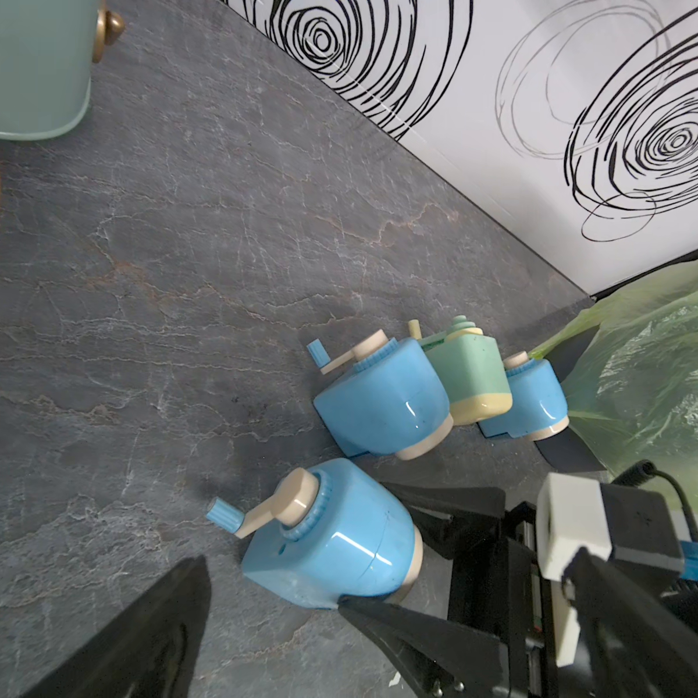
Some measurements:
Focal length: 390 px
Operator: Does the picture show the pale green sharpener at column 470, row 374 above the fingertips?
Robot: Yes.
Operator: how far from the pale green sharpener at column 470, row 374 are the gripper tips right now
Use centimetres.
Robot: 23.2 cm, roughly.
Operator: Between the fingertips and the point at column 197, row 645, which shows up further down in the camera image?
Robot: In the camera image, the point at column 197, row 645 appears further down.
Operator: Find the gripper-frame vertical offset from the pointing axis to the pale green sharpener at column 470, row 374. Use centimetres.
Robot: It's 6.9 cm down in the gripper's frame.
